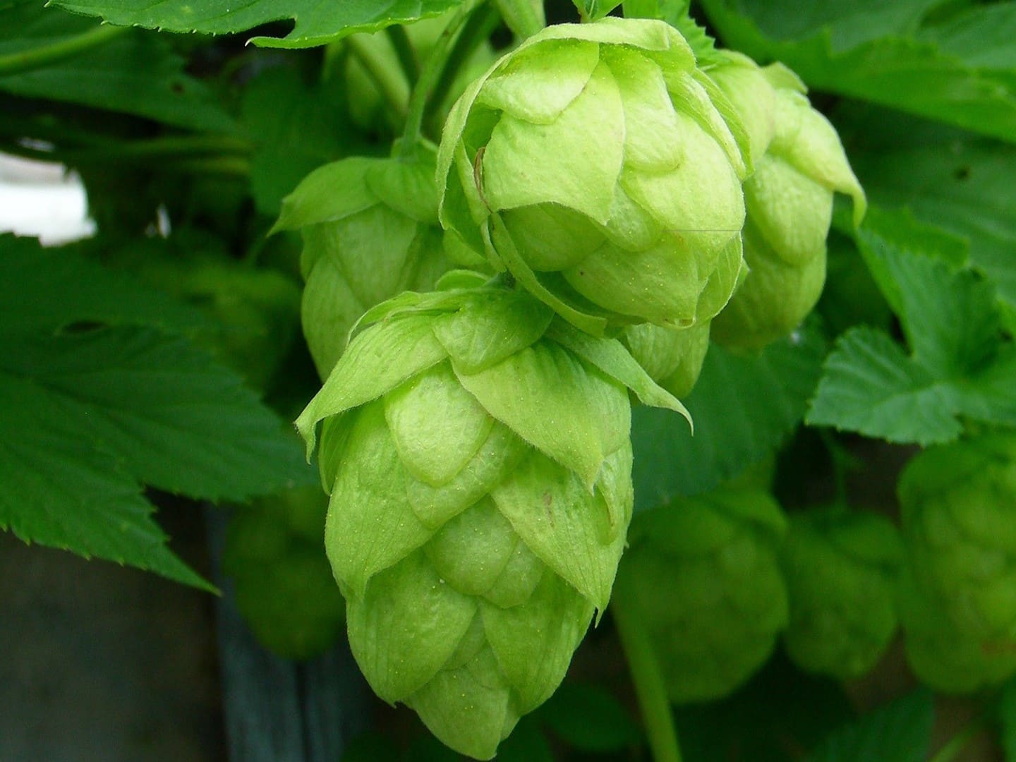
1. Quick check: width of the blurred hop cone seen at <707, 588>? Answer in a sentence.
A gripper closing on the blurred hop cone seen at <707, 588> needs an opening of about 2.7 centimetres.
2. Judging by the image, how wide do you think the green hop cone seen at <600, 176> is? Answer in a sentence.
Edge to edge, the green hop cone seen at <600, 176> spans 3.1 centimetres.
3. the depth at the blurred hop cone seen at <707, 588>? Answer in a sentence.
Looking through the camera, the blurred hop cone seen at <707, 588> is about 26.2 centimetres away.
